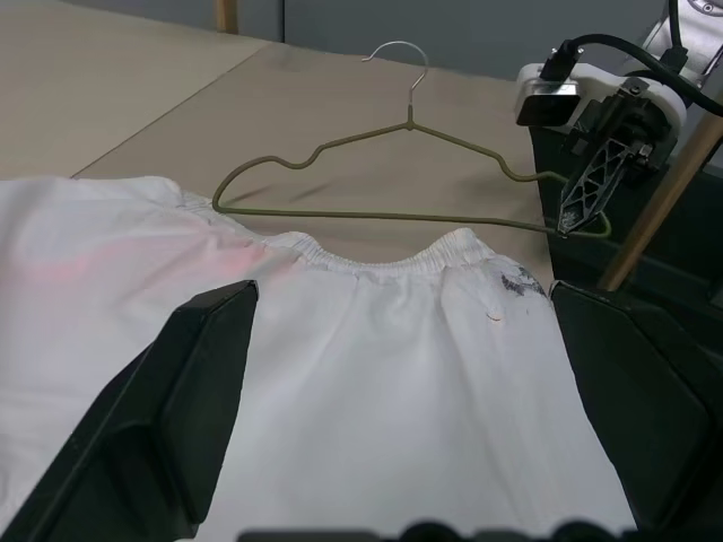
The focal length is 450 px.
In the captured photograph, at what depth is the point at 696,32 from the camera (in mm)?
289

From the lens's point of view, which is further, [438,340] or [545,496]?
[438,340]

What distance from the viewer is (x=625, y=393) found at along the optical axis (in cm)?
7.6

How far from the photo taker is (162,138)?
405 millimetres

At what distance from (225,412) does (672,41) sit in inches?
14.16

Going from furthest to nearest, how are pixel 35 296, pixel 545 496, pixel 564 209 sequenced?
1. pixel 564 209
2. pixel 35 296
3. pixel 545 496

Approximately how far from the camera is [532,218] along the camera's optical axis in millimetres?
353

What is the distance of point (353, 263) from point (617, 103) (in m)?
0.194

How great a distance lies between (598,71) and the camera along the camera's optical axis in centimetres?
29.8

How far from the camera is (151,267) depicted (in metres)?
0.255

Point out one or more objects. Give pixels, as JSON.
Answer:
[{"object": "thin olive wire hanger", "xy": [394, 216]}]

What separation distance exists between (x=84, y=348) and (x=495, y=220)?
0.279 m

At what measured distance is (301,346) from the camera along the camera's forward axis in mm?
231

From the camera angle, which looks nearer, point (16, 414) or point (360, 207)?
point (16, 414)

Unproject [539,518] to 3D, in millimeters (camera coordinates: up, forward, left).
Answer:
(-100, 177, -71)

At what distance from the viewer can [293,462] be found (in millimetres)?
186

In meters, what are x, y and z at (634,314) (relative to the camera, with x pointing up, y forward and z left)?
(-0.007, 0.077, -0.047)

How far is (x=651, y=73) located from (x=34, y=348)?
0.387 meters
